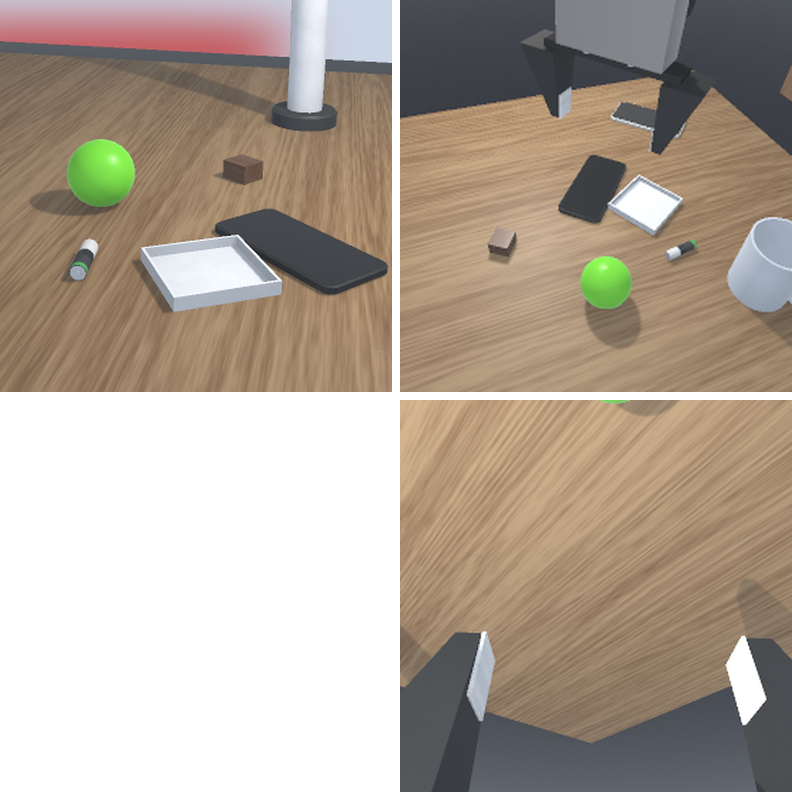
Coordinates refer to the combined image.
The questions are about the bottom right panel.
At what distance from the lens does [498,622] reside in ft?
1.878

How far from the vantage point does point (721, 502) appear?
0.412 m

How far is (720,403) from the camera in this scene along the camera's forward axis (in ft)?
1.096

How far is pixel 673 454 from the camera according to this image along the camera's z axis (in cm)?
36.9

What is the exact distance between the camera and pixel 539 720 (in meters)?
0.859

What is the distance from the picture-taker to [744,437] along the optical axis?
35.7cm

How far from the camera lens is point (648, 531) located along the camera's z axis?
1.447 feet

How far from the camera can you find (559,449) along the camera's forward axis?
364mm

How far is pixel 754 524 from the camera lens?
43.5cm
